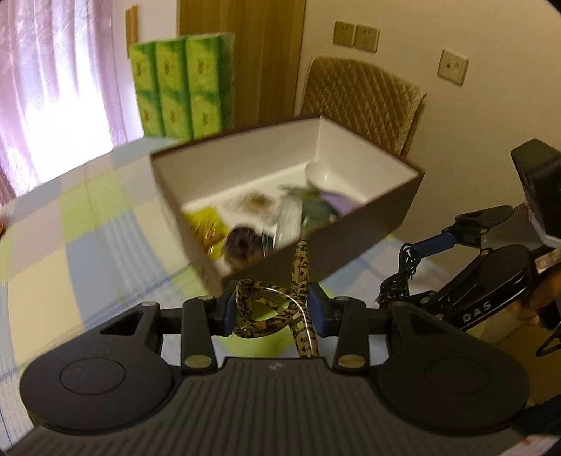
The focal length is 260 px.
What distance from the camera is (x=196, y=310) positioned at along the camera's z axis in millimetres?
92

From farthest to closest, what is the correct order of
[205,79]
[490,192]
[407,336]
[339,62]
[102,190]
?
[339,62], [490,192], [205,79], [102,190], [407,336]

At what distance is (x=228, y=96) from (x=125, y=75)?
3.003ft

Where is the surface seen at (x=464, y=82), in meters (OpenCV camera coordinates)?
(0.536, -0.406, 0.519)

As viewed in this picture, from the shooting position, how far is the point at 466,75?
504mm

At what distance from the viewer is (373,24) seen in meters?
0.615

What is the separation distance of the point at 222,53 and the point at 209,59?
0.099ft

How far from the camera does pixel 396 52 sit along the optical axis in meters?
0.622

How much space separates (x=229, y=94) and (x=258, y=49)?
0.332 meters

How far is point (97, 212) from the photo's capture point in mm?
403

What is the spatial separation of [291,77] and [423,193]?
654mm

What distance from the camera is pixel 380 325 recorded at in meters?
0.089

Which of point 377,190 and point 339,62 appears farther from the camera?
point 339,62

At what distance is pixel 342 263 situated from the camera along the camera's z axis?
34.5cm

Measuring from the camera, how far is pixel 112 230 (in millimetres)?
377

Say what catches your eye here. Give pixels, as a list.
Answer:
- patterned strap (301, 276)

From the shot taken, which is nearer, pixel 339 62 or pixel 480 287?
pixel 480 287

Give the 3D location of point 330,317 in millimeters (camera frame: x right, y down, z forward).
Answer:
(22, 38, 101)
